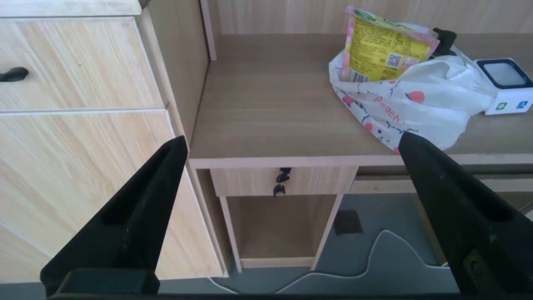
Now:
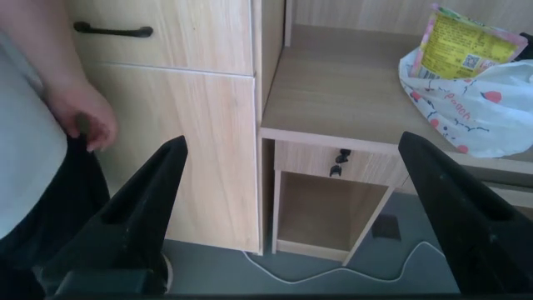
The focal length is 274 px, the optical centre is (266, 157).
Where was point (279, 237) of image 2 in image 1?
[242, 257]
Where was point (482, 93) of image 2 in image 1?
[407, 94]
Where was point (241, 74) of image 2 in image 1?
[150, 108]
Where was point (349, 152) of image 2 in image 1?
[289, 169]
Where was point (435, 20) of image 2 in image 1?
[355, 22]
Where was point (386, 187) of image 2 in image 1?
[334, 195]
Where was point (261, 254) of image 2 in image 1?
[226, 276]
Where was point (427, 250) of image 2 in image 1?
[389, 238]
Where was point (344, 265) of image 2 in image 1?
[312, 270]
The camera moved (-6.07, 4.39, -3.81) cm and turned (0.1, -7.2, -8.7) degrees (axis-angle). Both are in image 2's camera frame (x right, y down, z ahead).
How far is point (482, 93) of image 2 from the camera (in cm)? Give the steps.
Same point in image 1: (407, 94)
Lens distortion: small
Corrected for the turn = (407, 94) rotated by (-0.1, 7.2, 8.7) degrees = (462, 116)
Parallax in y = 116 - 93 = 23 px
Pixels from centre = 116 - 157 = -41 px
Depth = (focal length · move down - pixels from centre · move ahead) / parallax = (274 · 4.39 - (-41) · (-3.81)) / 23 = (1202.86 - 156.21) / 23 = 1046.65 / 23 = 45.5 cm
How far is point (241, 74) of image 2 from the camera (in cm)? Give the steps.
Same point in image 1: (150, 108)
Lens distortion: small
Corrected for the turn = (150, 108) rotated by (-0.1, 7.2, 8.7) degrees = (197, 97)
Parallax in x = 197 - 241 = -44 px
Pixels from centre = 197 - 266 = -69 px
Depth = (focal length · move right - pixels from centre · move ahead) / parallax = (274 · (-6.07) - (-69) · (-3.81)) / (-44) = (-1663.18 - 262.89) / (-44) = -1926.07 / (-44) = 43.8 cm
